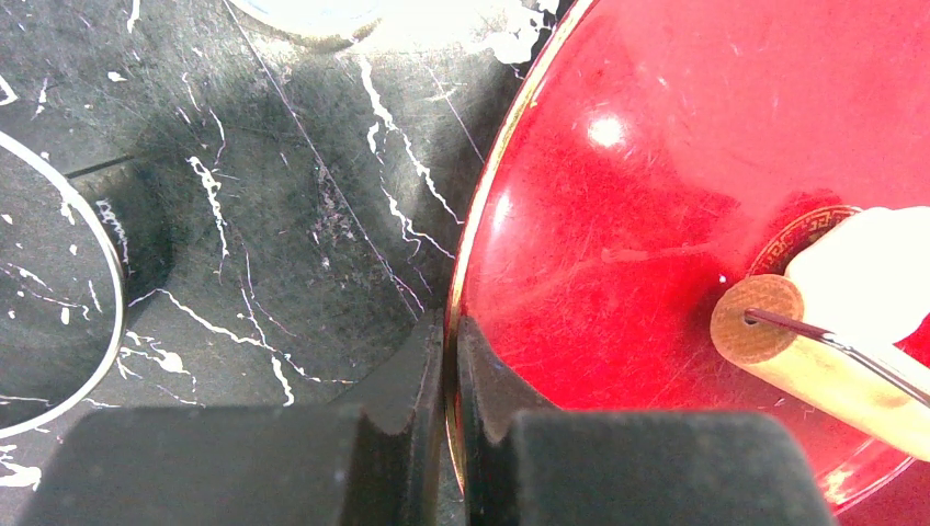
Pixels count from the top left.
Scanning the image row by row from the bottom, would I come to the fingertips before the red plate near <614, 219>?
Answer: yes
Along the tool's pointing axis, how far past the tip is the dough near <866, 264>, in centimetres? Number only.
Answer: 2.0
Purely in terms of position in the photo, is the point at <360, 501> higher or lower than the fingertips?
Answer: lower
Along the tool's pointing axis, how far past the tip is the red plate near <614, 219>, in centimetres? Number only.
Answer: 2.5
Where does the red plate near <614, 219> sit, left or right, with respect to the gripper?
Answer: right
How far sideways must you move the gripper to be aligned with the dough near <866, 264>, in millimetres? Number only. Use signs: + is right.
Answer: 141
